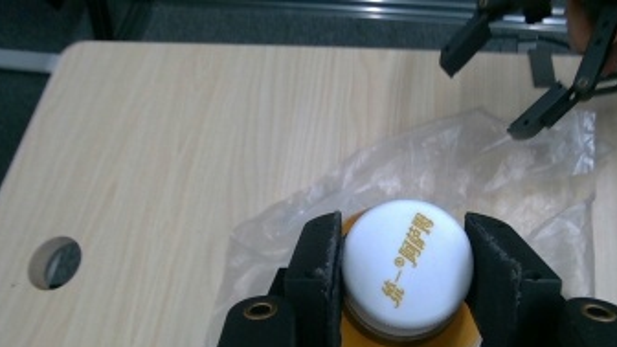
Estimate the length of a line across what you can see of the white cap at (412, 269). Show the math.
Actual span ~ 3.0 cm
Edge pixels: (342, 269), (472, 269)
Apparent span = 472 - 342 = 130 px
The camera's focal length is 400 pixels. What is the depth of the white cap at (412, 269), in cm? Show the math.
Distance from the camera = focal length * actual span / apparent span = 400 * 3.0 / 130 = 9.2 cm
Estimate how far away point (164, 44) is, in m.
0.432
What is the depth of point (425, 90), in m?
0.390
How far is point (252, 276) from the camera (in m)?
0.295
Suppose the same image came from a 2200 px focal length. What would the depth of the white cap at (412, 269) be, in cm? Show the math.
Distance from the camera = focal length * actual span / apparent span = 2200 * 3.0 / 130 = 50.8 cm
